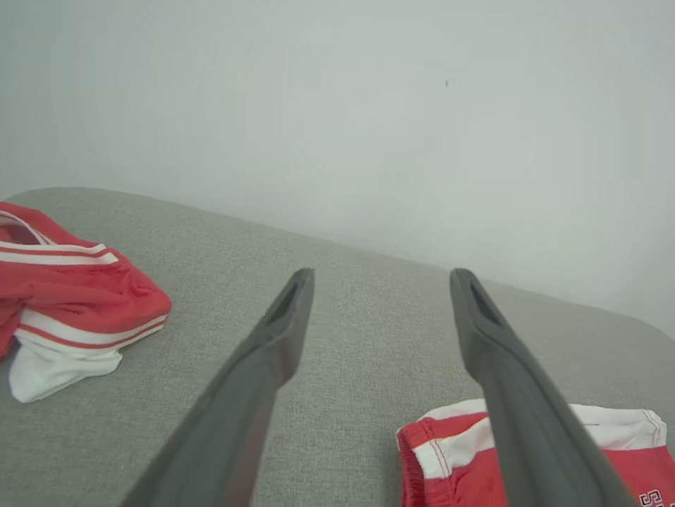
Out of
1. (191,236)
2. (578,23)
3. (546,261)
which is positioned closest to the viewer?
(191,236)

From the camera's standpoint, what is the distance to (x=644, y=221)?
0.64m

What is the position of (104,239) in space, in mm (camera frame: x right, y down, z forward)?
(-220, -13, 349)

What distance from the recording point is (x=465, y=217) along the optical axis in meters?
0.63

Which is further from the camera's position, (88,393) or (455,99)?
(455,99)

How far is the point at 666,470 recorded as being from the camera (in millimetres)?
271

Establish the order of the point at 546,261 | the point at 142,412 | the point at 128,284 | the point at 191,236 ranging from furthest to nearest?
the point at 546,261, the point at 191,236, the point at 128,284, the point at 142,412

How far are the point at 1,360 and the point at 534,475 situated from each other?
0.972 feet

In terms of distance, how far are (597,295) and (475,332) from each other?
880 millimetres

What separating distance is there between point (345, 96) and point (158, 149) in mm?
302

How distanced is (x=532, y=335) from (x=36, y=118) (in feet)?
2.48

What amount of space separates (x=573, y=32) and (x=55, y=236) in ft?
2.27

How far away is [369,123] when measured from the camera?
21.29 inches

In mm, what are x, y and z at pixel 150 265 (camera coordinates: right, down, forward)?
(-168, 10, 332)

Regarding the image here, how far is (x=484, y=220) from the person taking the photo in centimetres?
63.5

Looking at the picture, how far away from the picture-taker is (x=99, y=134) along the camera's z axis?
0.55 meters

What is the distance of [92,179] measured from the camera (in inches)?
22.90

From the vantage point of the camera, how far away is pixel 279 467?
0.21m

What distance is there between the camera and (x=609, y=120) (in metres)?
0.54

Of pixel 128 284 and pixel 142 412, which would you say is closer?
pixel 142 412

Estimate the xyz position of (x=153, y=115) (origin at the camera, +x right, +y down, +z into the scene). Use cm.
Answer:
(-27.2, -20.5, 53.2)

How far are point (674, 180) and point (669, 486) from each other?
62.5cm
